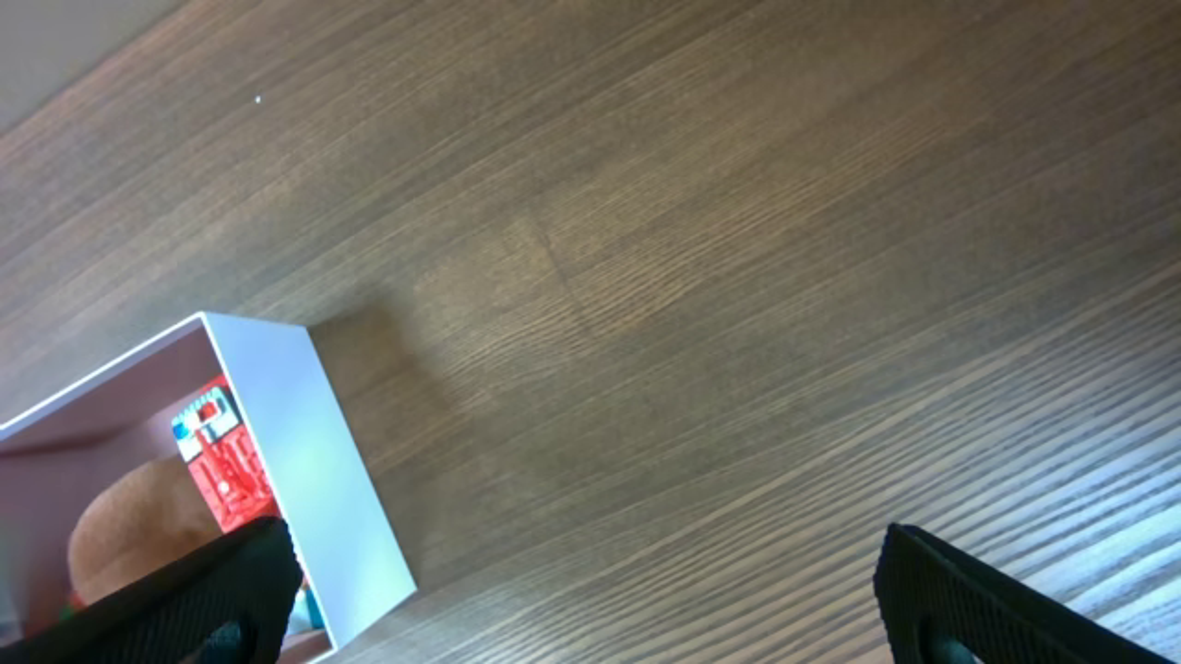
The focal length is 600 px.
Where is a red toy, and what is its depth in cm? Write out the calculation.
Position in the image: (211, 432)
Edge pixels: (191, 471), (252, 445)
Size in pixels = √((252 - 191)² + (471 - 445)²) = 66 px
Real size ≈ 3.9 cm
Distance from the camera = focal length · real size / size in pixels = 600 · 3.9 / 66 = 35.5 cm
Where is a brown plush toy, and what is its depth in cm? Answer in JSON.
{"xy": [144, 524], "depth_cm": 32.8}
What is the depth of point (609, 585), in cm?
35.8
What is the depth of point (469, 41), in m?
0.41
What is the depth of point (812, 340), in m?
0.35
